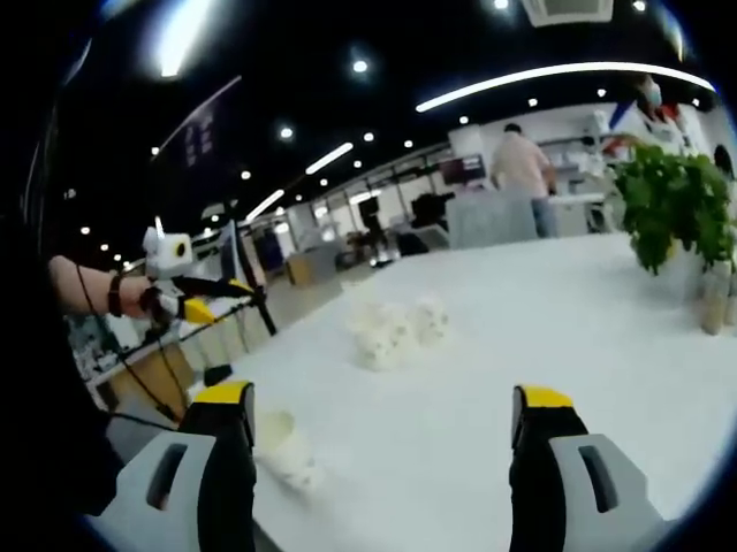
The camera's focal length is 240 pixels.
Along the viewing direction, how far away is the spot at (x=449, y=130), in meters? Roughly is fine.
I'd say 4.55 m.
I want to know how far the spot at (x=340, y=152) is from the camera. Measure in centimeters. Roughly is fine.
It's about 432 cm away.
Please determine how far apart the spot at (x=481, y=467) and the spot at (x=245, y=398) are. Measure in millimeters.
That's roughly 234 mm.
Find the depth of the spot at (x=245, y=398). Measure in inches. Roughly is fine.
It's roughly 3 in from the lens.
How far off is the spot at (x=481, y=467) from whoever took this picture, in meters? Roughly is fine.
Approximately 0.18 m.
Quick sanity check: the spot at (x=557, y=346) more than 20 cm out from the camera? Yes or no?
yes
